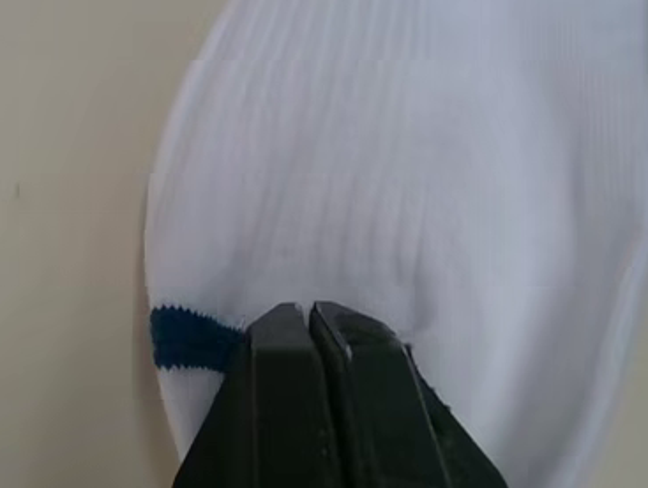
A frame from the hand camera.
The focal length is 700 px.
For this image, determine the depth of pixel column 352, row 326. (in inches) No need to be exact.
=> about 3 in
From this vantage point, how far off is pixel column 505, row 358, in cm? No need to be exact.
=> about 10 cm
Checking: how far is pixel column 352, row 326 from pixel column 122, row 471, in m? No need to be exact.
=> about 0.04 m
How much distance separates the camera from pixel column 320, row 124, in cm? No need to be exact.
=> about 12 cm
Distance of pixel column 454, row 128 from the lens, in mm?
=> about 120 mm
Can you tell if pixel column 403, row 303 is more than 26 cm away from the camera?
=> no
